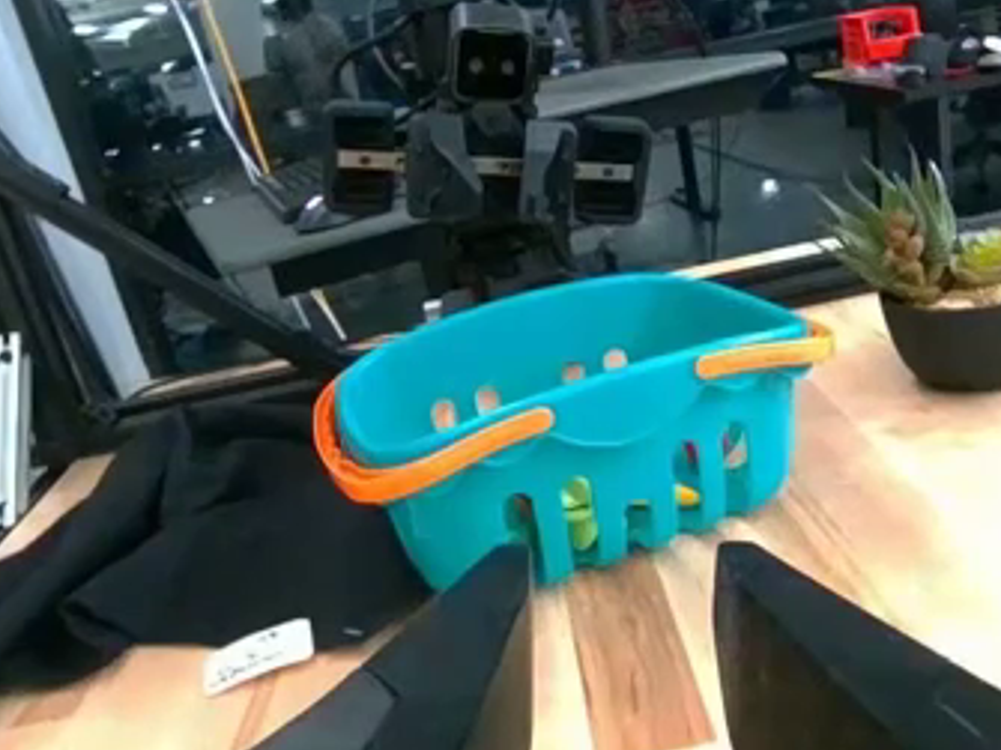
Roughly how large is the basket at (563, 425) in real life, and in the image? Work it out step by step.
Real size ≈ 21.7 cm
Edges: (351, 496), (830, 345)
Apparent size = sqrt((830 - 351)^2 + (496 - 345)^2) = 502 px
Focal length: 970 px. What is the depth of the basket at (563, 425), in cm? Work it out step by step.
Depth = focal length * real size / apparent size = 970 * 21.7 / 502 = 41.9 cm
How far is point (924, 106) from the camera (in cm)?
262.3
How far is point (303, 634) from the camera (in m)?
0.454
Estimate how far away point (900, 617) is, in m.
0.388
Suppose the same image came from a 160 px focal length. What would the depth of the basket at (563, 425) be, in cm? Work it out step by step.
Depth = focal length * real size / apparent size = 160 * 21.7 / 502 = 6.9 cm
